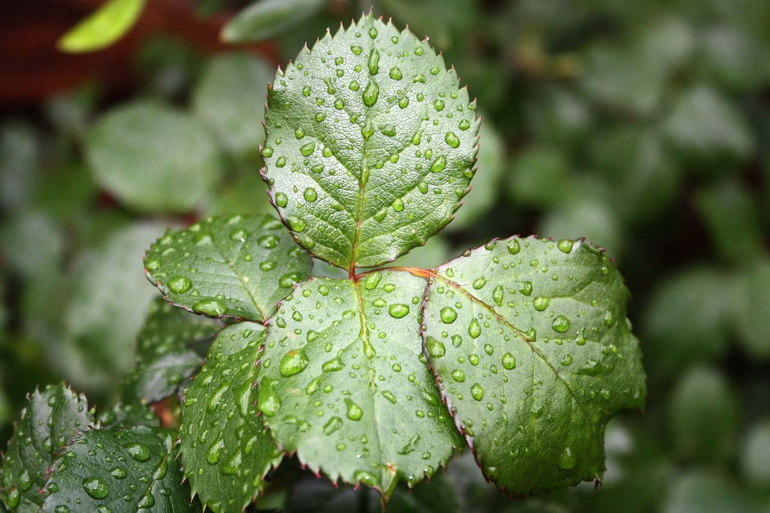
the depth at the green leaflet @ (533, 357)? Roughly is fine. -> 12 centimetres
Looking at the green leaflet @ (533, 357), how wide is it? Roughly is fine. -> 4 centimetres
